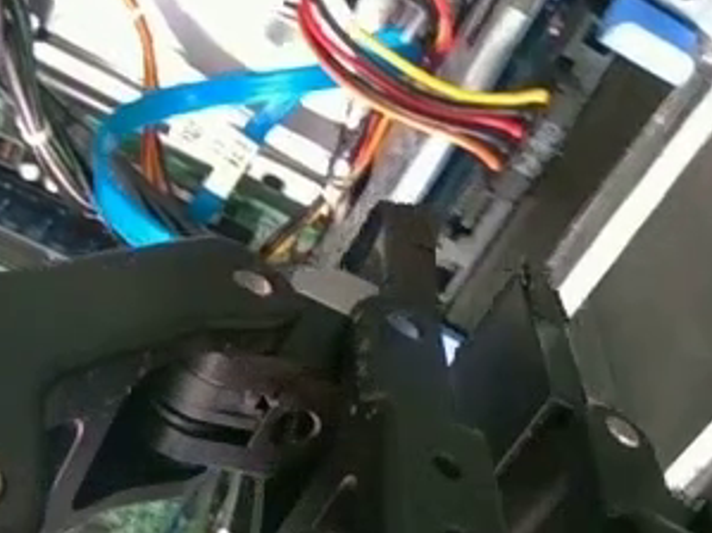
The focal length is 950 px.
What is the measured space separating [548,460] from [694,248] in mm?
183

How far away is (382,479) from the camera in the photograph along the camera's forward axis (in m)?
0.084

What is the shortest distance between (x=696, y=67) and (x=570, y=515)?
98 mm

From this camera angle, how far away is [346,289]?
0.126 meters

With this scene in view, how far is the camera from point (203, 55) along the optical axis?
33.1cm

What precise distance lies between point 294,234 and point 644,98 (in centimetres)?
13.6

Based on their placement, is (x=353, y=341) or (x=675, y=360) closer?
(x=353, y=341)

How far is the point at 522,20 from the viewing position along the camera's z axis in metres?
0.174

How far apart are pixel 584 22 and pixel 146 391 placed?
107 mm

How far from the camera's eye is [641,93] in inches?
6.82

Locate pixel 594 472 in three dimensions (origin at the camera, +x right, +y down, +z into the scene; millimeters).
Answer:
(28, 24, 108)

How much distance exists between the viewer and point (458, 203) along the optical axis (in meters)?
0.190

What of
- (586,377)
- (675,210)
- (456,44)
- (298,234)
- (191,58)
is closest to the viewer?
(586,377)

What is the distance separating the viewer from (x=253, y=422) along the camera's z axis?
0.350 feet

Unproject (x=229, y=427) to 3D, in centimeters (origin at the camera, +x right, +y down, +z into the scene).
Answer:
(-1.4, 1.8, 10.6)

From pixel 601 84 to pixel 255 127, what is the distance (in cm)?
13.3

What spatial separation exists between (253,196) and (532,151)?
7.03 inches

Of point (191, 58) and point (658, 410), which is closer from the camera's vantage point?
point (658, 410)

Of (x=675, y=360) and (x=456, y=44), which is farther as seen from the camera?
(x=675, y=360)

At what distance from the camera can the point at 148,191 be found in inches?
10.98

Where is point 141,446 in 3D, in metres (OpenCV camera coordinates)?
(-0.023, 0.019, 0.101)

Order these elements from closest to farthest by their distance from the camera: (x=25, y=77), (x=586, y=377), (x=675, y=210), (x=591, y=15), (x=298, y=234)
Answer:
(x=586, y=377) < (x=591, y=15) < (x=25, y=77) < (x=298, y=234) < (x=675, y=210)

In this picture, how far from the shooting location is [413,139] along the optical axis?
0.204 meters
